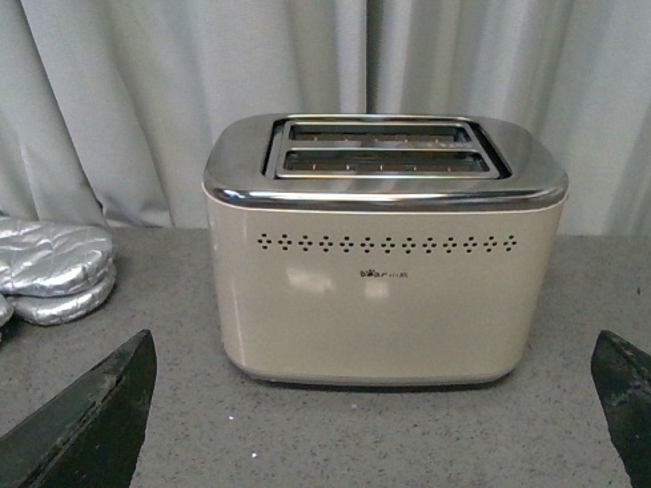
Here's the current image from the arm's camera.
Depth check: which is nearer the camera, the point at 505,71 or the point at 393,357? The point at 393,357
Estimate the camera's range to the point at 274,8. About 0.501 m
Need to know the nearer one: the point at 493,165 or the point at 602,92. The point at 493,165
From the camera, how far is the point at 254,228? About 0.341 m
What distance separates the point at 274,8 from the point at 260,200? About 0.262 m
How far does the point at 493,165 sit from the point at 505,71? About 0.215 m
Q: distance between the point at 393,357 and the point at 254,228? About 0.146 m
